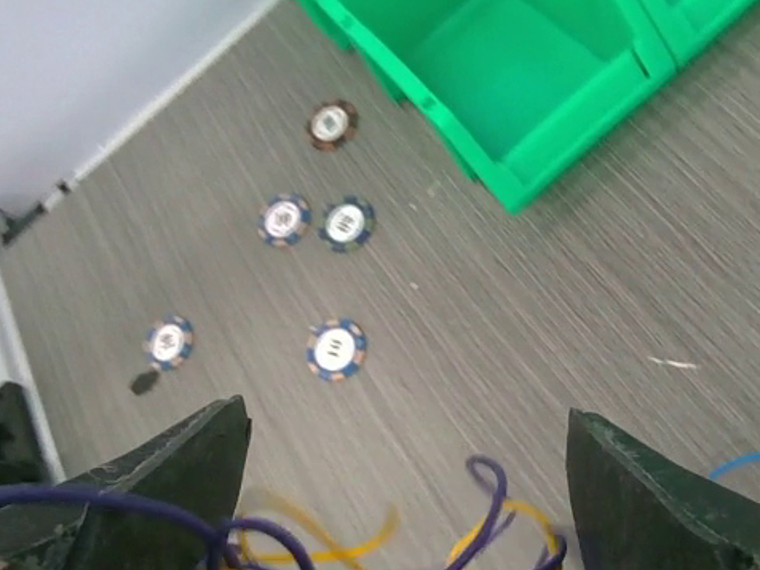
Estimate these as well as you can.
- Looking at this image, is the poker chip seen at (336,352) to the left of the gripper?
- yes
- Does the gripper overshoot the blue-rimmed chip seen at (285,219) with its fingertips when it advances 680 millimetres in its pointing direction?
- yes
- Horizontally in the image, which side of the blue-rimmed chip seen at (285,219) is the gripper on?
- right
- Relative to the photo, should the blue-rimmed chip seen at (285,219) be pushed down or up so it arrives at the poker chip seen at (336,352)?
- down
